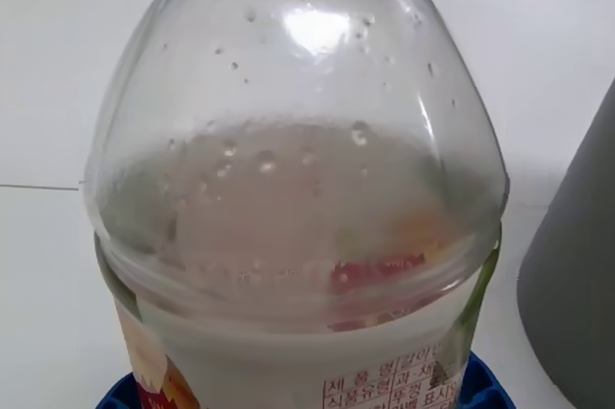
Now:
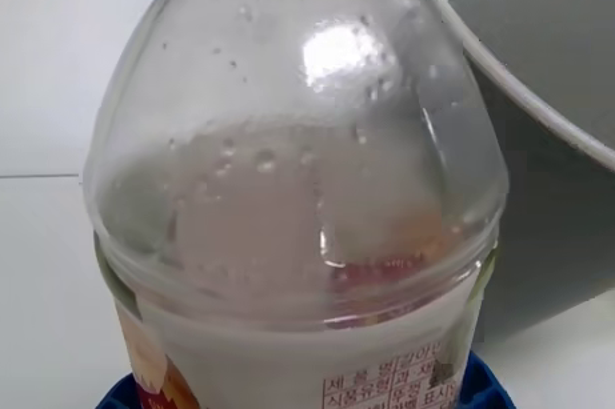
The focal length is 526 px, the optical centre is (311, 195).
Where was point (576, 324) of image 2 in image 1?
out of view
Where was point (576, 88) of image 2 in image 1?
out of view
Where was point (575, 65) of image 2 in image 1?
out of view
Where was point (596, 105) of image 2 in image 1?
out of view
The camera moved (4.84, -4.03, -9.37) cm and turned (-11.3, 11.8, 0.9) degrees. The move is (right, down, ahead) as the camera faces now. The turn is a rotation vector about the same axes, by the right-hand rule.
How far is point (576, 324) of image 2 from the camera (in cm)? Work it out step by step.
Match in image 1: out of view, so can't triangulate
Depth by eye ~ 41.8 cm
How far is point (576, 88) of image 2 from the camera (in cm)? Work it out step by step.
Match in image 1: out of view, so can't triangulate
Depth by eye ~ 34.7 cm
